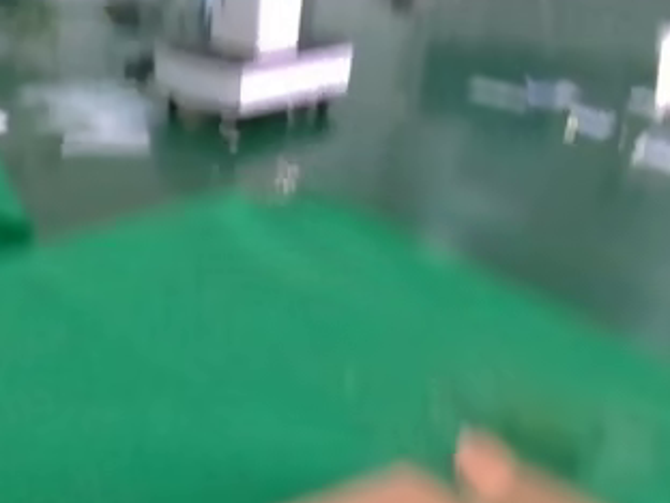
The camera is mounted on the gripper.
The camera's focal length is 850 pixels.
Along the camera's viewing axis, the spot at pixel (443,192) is 2.83 m out.
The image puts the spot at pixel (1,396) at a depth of 0.53 m.
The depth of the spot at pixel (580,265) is 2.46 m.
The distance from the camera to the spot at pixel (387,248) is 0.78 m.
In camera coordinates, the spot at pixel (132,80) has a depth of 3.56 m.
